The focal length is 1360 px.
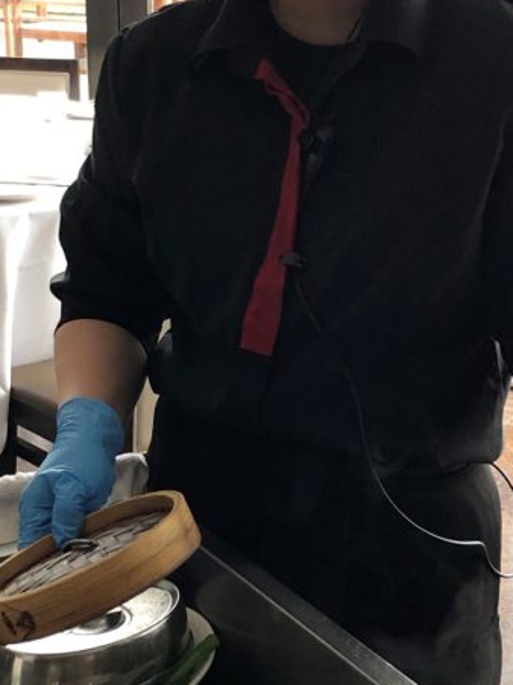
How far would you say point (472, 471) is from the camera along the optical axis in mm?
1191

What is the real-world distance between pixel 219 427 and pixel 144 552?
0.32 m

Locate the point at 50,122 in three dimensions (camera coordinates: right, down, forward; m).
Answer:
(-0.56, -0.60, 3.71)

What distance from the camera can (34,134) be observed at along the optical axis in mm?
3523

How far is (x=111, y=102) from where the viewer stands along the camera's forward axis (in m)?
1.26

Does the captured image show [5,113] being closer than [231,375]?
No

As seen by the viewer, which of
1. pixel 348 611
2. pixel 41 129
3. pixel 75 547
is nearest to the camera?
pixel 75 547

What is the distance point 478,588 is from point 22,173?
1.94 m

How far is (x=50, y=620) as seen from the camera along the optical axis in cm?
85

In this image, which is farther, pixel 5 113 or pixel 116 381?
pixel 5 113

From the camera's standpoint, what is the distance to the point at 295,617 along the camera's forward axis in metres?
1.03

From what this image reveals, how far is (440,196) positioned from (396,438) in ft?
0.66

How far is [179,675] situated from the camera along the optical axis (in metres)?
1.00

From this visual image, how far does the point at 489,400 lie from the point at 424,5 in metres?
0.33

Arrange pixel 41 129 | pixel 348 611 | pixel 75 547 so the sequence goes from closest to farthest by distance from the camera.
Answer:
pixel 75 547, pixel 348 611, pixel 41 129

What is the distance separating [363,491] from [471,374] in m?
0.13

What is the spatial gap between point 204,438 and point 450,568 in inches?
9.5

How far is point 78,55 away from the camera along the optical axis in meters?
4.78

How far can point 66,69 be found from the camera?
163 inches

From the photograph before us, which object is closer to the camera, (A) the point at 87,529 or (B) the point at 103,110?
(A) the point at 87,529

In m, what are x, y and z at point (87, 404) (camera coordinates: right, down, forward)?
(-0.15, 0.06, 1.21)

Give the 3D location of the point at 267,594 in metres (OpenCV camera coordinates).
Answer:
(0.01, 0.20, 1.07)

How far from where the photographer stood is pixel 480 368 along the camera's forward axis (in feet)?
3.80
